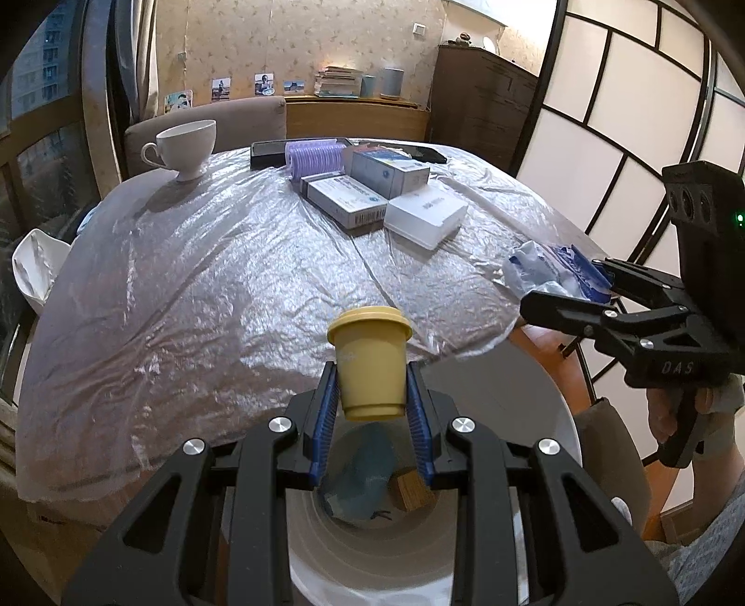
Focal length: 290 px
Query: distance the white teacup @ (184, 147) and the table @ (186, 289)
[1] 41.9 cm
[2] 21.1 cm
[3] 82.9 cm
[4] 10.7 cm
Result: [2]
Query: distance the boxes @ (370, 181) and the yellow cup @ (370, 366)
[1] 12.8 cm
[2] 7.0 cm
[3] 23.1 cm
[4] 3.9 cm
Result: [3]
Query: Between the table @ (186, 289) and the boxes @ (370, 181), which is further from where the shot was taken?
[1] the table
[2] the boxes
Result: [2]
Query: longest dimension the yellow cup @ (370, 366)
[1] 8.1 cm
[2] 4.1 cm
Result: [2]
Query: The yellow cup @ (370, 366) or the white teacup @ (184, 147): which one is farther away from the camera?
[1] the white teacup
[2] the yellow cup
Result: [1]
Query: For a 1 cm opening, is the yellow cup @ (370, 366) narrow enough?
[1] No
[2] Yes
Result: [1]
